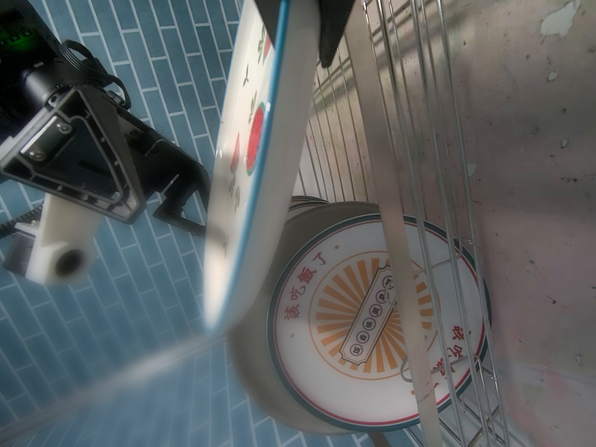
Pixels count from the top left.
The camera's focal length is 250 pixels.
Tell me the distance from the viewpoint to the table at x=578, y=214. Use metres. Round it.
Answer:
0.14 m or so.
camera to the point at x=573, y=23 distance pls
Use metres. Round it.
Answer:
0.11 m or so.
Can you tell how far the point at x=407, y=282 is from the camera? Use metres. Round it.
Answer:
The camera is 0.14 m from the point at x=407, y=282.
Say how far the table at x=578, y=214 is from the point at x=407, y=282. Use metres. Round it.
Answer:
approx 0.11 m
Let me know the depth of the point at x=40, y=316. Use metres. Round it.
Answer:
Somewhere near 0.65 m.
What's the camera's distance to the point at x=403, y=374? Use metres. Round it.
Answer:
Roughly 0.23 m.
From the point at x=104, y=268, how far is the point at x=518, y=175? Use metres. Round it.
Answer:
About 0.83 m, straight-line.
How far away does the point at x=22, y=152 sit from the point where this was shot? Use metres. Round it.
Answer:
It's roughly 0.14 m from the lens.
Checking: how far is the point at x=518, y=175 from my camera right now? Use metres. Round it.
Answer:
Looks like 0.16 m.
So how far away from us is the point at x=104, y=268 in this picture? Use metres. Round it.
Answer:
The depth is 0.67 m.
